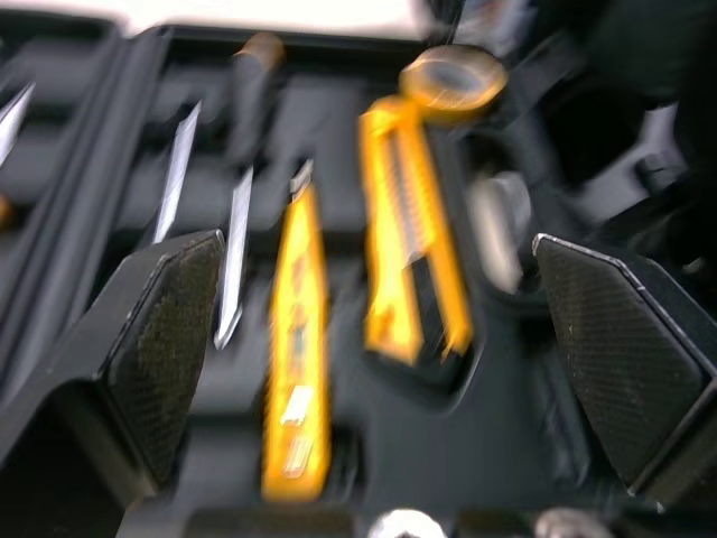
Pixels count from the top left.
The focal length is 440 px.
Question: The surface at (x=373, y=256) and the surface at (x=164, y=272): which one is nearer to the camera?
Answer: The surface at (x=164, y=272)

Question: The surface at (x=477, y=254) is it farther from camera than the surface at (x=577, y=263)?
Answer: Yes

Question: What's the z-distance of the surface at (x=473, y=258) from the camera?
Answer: Around 7.6 inches

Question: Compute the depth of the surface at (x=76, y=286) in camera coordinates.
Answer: Around 6.5 inches

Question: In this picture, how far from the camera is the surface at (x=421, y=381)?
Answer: Around 6.4 inches

